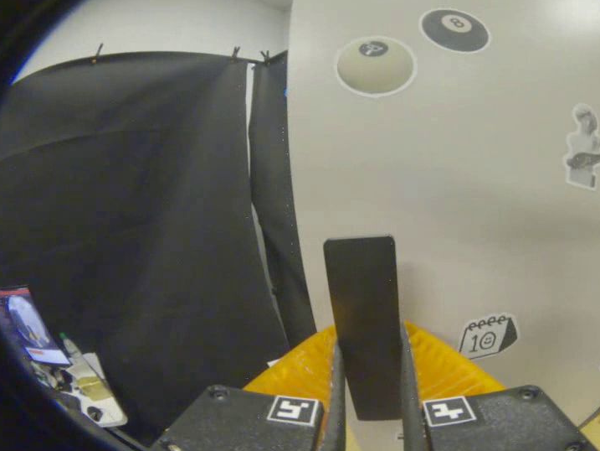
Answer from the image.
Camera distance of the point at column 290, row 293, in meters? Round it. 1.21
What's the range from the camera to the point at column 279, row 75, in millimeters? 1033
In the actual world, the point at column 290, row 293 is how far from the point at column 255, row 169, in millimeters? 651
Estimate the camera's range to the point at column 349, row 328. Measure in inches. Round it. 5
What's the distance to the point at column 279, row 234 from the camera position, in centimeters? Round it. 118
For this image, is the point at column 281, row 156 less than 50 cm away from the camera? no
